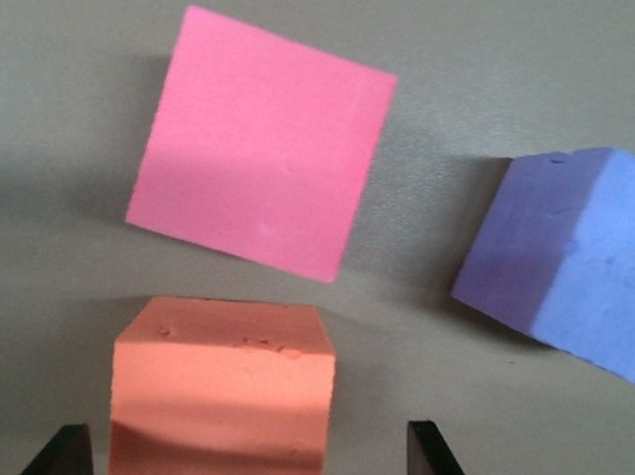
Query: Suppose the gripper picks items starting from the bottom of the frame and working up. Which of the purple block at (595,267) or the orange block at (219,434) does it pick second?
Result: the purple block
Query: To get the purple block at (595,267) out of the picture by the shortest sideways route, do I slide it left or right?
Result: right
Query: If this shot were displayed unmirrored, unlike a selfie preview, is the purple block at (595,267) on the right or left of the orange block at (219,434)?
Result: right
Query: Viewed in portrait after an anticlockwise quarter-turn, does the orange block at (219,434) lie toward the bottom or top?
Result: bottom
